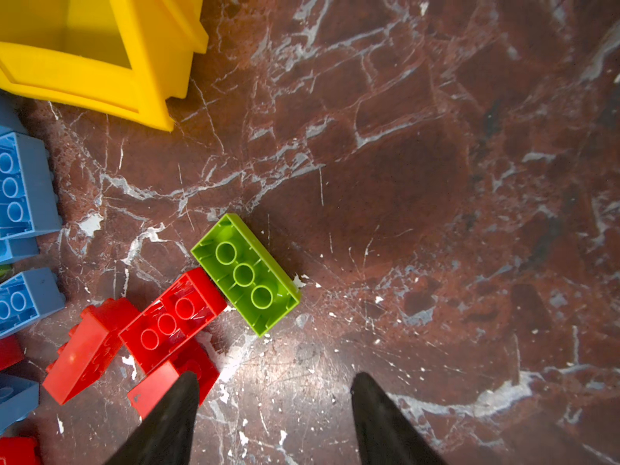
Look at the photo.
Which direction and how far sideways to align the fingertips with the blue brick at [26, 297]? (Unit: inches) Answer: Around 7 inches to the left.
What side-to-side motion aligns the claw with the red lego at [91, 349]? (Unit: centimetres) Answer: I'd say 12 centimetres to the left.
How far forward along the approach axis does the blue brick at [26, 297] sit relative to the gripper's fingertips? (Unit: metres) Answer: Approx. 0.08 metres.
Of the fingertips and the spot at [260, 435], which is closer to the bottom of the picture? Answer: The spot at [260, 435] is closer to the bottom edge than the fingertips.
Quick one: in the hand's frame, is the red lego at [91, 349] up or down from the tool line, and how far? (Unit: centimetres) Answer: It's 5 centimetres down in the gripper's frame.
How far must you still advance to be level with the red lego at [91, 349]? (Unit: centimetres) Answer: About 5 centimetres.
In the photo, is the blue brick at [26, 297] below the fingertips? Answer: No.
